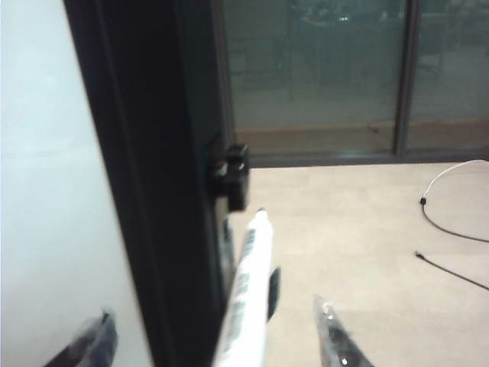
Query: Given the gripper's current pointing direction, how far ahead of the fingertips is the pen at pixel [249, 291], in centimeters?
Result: Close to 3.2 centimeters.
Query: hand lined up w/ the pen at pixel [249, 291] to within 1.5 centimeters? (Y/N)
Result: N.
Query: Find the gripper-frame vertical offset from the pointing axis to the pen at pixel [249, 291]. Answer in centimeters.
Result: You'd move 2.7 centimeters down.
